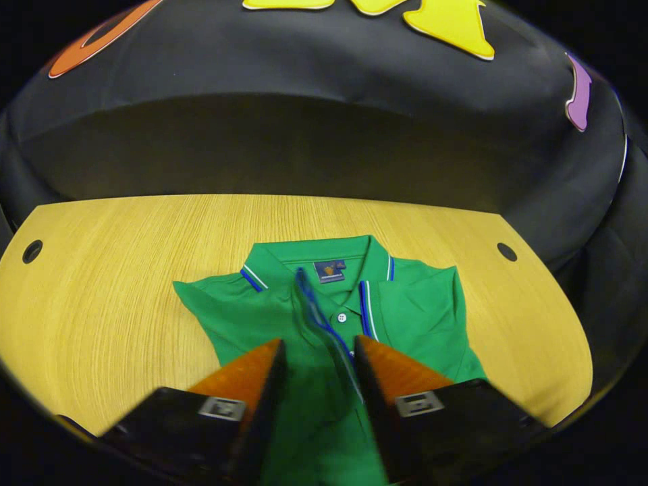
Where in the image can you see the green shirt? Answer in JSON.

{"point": [422, 310]}

